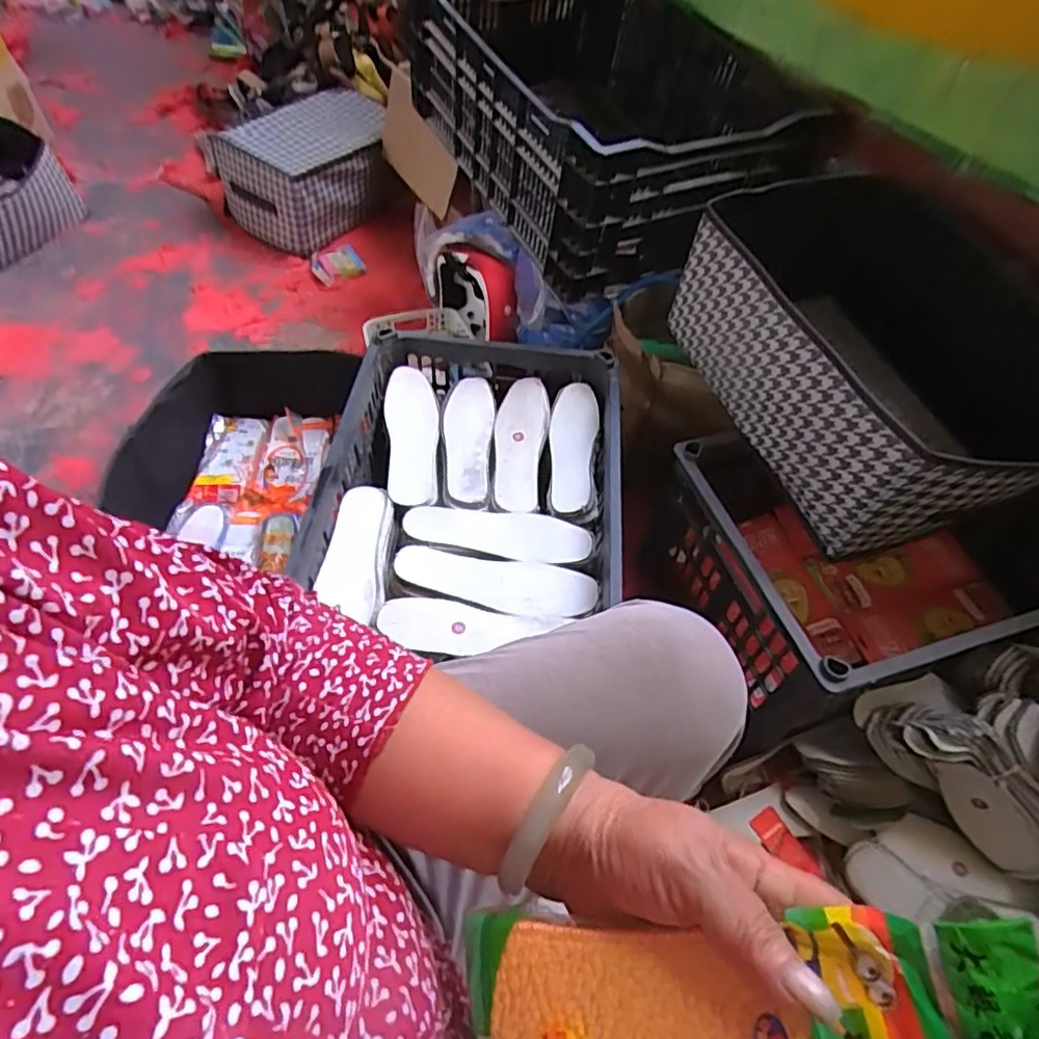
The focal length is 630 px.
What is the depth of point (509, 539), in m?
0.752
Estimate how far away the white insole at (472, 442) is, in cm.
84.7
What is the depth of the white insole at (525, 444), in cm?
84.8
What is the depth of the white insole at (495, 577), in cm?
70.9
